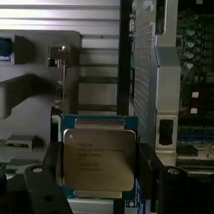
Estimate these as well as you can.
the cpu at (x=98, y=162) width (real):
4 cm.
